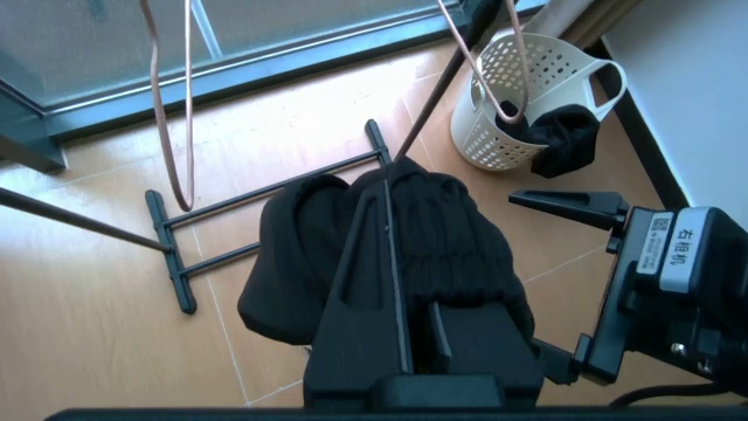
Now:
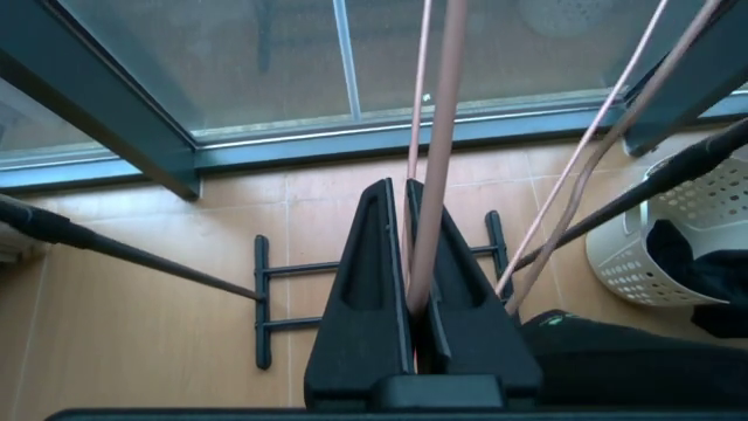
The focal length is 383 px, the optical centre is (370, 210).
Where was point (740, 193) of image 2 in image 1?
[549, 65]
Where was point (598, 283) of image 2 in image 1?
[465, 161]
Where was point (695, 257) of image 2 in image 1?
[530, 125]
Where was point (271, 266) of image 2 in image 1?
[170, 217]
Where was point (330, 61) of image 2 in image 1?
out of view
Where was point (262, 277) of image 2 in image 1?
[164, 230]
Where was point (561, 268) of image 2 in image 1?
[435, 156]
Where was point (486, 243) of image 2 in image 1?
[370, 149]
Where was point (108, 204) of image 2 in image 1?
out of view
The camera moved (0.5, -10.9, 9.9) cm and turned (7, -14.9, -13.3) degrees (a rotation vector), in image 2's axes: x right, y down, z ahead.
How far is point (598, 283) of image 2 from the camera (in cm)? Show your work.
In image 1: (465, 161)
Lens distortion: small
Without the rotation = (465, 161) rotated by (-7, 14.9, 13.3) degrees = (584, 243)
Shift in y = 243 - 283 = -40 px
Pixels from centre = 243 - 210 = 33 px
Depth = (focal length * move down - pixels from centre * move ahead) / shift = (383 * (-10.9) - 33 * 9.9) / (-40) = (-4174.7 - 326.7) / (-40) = -4501.4 / (-40) = 112.5 cm
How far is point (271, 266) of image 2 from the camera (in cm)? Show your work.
In image 1: (170, 217)
Lens distortion: small
Without the rotation = (170, 217) rotated by (-7, 14.9, 13.3) degrees = (281, 230)
Shift in y = 230 - 266 = -36 px
Pixels from centre = 230 - 210 = 20 px
Depth = (focal length * move down - pixels from centre * move ahead) / shift = (383 * (-10.9) - 20 * 9.9) / (-36) = (-4174.7 - 198) / (-36) = -4372.7 / (-36) = 121.5 cm
